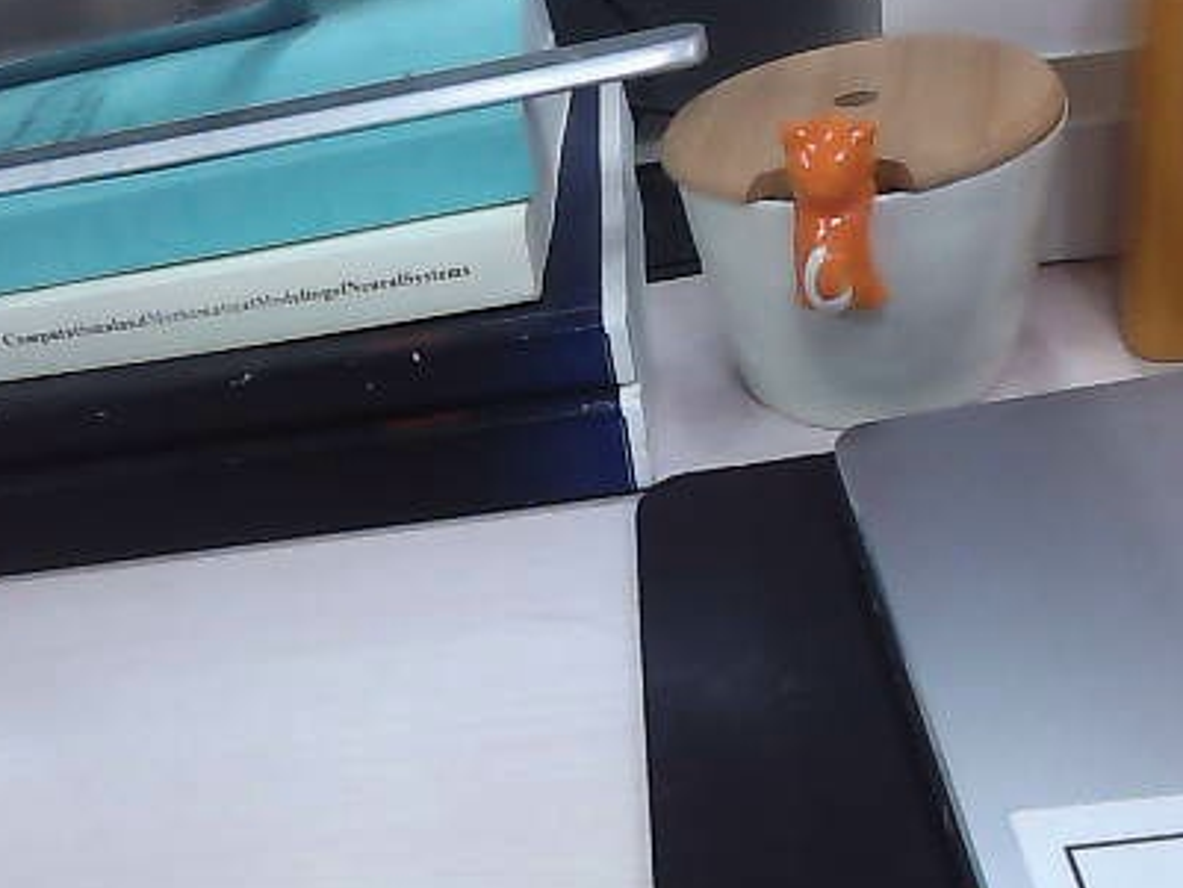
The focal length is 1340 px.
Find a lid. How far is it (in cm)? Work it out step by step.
Location: (957, 101)
Opposite edges: (671, 129), (1063, 103)
Size in the image = √((1063 − 671)² + (129 − 103)²) = 393 px
Actual size ≈ 10.1 cm
Distance = focal length × actual size ÷ size in the image = 1340 × 10.1 ÷ 393 = 34.4 cm
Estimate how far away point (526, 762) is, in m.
0.30
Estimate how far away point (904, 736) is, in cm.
27.5
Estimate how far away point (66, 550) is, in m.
0.40
